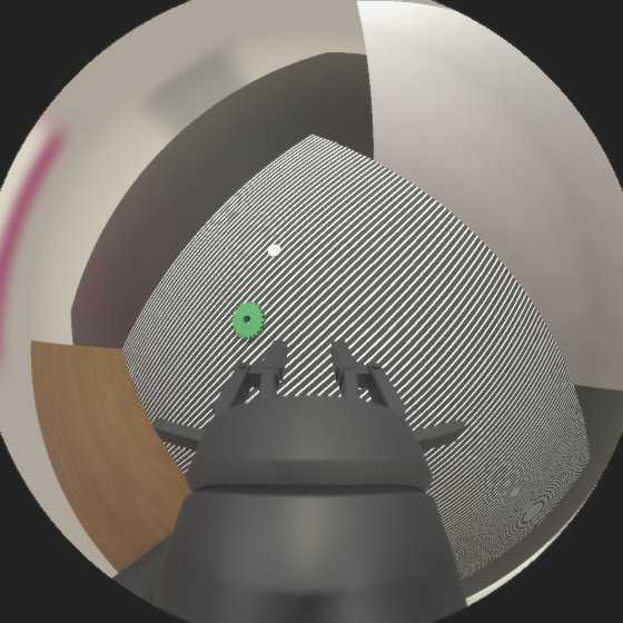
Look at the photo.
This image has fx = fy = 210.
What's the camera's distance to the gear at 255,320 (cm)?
30.4 centimetres
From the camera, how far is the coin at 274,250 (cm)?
32.5 centimetres
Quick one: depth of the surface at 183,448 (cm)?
31.7 centimetres
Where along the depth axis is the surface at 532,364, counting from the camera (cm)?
19.5 centimetres
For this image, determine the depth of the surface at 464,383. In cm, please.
22.8 centimetres
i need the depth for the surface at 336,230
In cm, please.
30.8 centimetres
